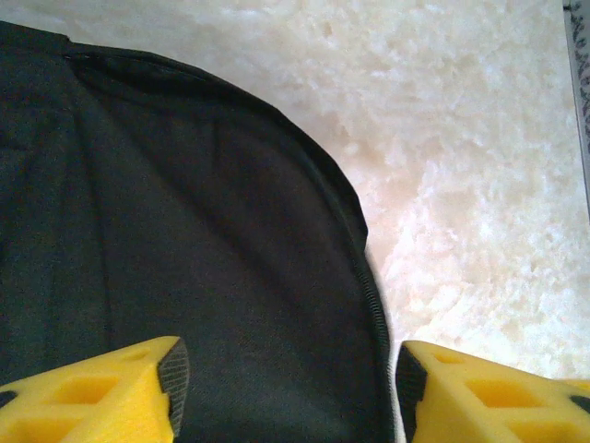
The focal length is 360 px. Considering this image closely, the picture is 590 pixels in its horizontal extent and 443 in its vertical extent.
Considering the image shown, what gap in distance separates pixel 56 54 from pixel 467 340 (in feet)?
1.632

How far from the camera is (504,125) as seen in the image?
0.460 metres

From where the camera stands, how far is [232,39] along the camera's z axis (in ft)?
1.167

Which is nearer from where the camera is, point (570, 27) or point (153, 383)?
point (153, 383)

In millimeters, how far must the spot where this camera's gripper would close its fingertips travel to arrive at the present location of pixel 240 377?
221

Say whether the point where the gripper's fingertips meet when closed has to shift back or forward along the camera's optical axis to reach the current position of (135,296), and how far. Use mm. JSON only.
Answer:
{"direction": "forward", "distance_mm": 187}

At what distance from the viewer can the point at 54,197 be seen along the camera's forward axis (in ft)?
0.877

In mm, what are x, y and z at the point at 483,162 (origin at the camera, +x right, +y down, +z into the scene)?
(241, -76, 446)

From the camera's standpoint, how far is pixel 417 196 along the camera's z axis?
16.30 inches

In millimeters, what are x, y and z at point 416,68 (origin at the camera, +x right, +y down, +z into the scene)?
(149, -182, 421)

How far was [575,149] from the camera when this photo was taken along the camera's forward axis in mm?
500

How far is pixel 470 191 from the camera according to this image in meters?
0.438

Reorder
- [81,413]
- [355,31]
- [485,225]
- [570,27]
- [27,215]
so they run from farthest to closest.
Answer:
1. [570,27]
2. [485,225]
3. [355,31]
4. [27,215]
5. [81,413]

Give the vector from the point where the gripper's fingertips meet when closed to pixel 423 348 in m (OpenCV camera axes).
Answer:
(0.031, -0.005, -0.010)

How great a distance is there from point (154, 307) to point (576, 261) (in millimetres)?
541

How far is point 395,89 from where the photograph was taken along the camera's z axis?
41.1 centimetres

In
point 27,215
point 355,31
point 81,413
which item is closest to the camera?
point 81,413

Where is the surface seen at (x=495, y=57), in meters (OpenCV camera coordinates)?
(0.265, -0.214, 0.460)

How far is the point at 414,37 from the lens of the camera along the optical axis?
0.422 metres

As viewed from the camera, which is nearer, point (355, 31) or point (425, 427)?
point (425, 427)

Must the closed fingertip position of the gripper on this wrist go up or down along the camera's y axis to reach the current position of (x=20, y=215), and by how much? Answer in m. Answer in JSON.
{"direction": "up", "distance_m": 0.041}

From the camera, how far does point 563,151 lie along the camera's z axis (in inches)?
19.36

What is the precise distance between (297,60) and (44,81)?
0.228m

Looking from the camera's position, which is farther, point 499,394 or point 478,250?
point 478,250

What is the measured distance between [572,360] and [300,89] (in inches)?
19.66

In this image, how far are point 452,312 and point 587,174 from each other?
0.301 metres

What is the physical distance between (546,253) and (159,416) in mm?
540
